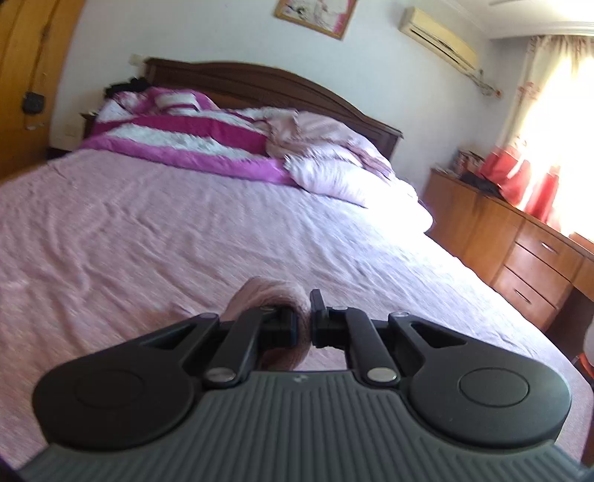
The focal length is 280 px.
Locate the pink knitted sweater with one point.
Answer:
(267, 293)

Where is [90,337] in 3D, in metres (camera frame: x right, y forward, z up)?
(-0.245, 0.233, -0.128)

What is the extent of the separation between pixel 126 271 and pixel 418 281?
27.67 inches

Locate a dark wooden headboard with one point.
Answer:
(260,80)

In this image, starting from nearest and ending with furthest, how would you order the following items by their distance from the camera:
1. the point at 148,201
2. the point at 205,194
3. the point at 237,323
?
the point at 237,323, the point at 148,201, the point at 205,194

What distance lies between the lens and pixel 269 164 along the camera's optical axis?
1.172 metres

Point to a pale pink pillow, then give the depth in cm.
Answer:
[334, 174], 127.2 cm

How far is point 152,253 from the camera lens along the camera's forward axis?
0.454 meters

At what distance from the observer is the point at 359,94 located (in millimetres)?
2008

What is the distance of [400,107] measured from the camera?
210.1cm

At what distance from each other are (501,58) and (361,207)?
2.574m

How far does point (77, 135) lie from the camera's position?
5.460 ft

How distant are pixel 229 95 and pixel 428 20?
1.799 metres

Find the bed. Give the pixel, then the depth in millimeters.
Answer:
(149, 230), 526 millimeters

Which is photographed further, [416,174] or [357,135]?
[416,174]

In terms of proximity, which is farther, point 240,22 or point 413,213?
point 240,22

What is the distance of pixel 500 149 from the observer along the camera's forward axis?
69.56 inches

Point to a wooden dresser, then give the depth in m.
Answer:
[520, 245], 1.344 m

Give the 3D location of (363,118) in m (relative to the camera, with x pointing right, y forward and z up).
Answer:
(0.500, 2.050, 0.877)

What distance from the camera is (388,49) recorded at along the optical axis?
6.151ft

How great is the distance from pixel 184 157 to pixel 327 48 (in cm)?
149.9

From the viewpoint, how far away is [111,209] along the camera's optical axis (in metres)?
0.555
